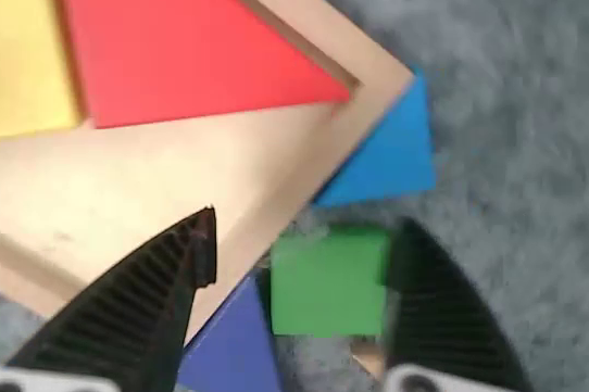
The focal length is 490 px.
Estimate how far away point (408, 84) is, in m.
0.13
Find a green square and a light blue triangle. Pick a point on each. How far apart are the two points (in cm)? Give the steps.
Green square: at (326, 282), depth ≈ 14.9 cm
Light blue triangle: at (386, 152), depth ≈ 13.3 cm
Difference in the image plane ≈ 4.2 cm
Depth difference = 14.9 - 13.3 = 1.6 cm
Straight-line distance = sqrt(difference in the image plane^2 + depth difference^2) = sqrt(4.2^2 + 1.6^2) = 4.5 cm
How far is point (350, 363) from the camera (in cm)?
16.7
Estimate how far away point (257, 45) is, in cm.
12.4
